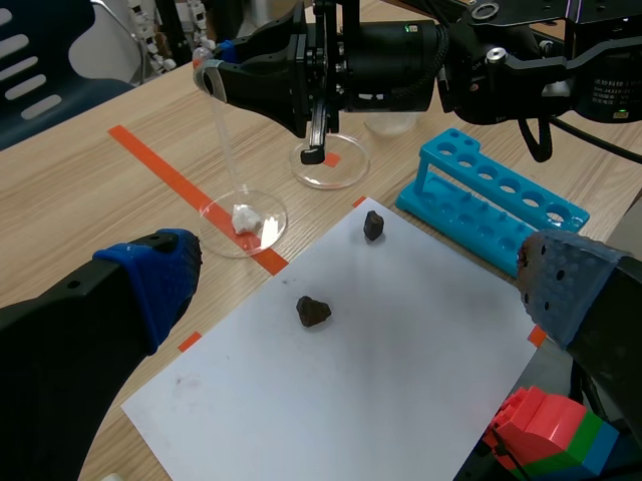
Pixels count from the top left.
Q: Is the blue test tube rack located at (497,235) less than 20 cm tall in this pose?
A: yes
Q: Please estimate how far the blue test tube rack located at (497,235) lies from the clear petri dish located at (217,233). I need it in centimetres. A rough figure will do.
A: roughly 27 cm
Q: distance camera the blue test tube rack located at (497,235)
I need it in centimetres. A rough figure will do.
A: roughly 37 cm
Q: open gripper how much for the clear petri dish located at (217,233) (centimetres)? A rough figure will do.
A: roughly 9 cm
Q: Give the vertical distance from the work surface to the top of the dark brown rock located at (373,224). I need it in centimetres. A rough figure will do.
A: roughly 2 cm
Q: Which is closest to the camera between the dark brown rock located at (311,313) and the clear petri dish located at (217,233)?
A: the dark brown rock
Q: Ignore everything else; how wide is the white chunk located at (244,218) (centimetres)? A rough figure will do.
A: roughly 3 cm
